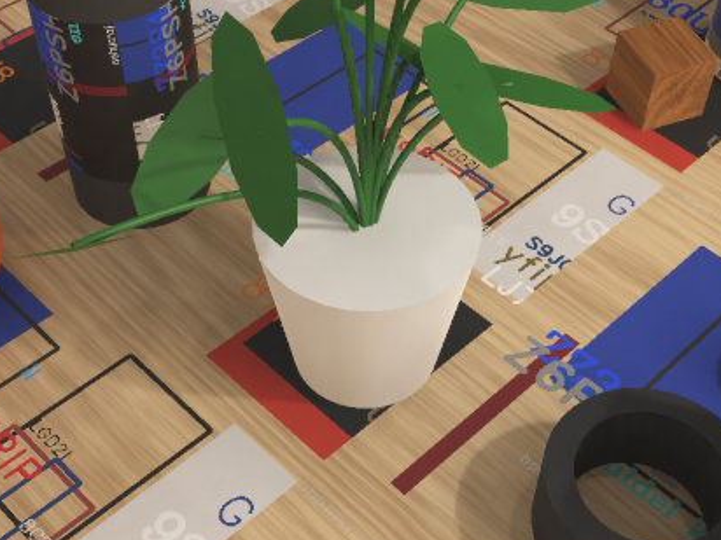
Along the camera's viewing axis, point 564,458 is 56.6 cm out.
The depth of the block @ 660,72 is 76.5 cm.
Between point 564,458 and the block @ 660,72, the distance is 31.4 cm.
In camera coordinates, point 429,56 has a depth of 51.7 cm.
